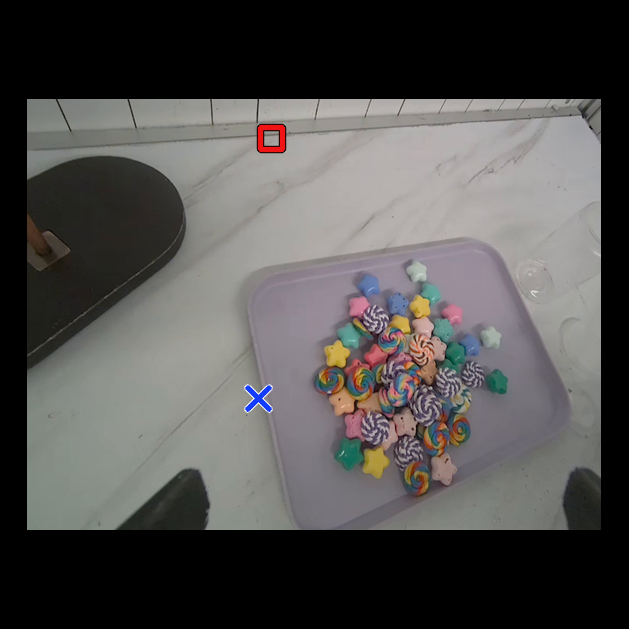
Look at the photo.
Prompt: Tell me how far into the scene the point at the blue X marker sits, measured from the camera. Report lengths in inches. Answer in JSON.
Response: {"result_in": 12.7}

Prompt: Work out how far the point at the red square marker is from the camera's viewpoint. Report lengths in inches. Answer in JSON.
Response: {"result_in": 16.9}

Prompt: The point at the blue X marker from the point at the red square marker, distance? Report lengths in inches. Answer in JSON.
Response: {"result_in": 10.9}

